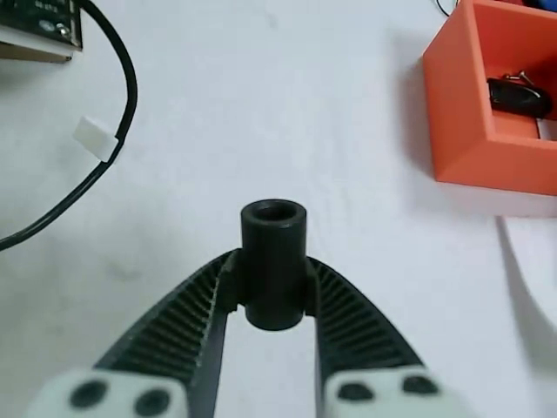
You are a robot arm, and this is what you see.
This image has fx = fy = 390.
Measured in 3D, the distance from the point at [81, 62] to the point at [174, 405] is 230 millimeters.
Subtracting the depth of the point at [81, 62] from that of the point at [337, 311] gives -130 millimeters.
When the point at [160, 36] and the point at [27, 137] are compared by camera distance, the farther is the point at [160, 36].
